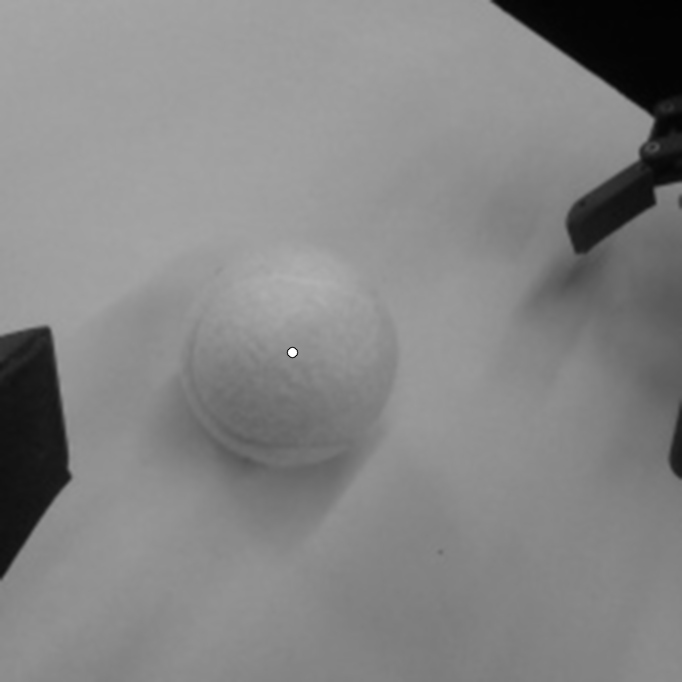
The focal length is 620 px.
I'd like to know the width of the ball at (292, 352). 61 mm
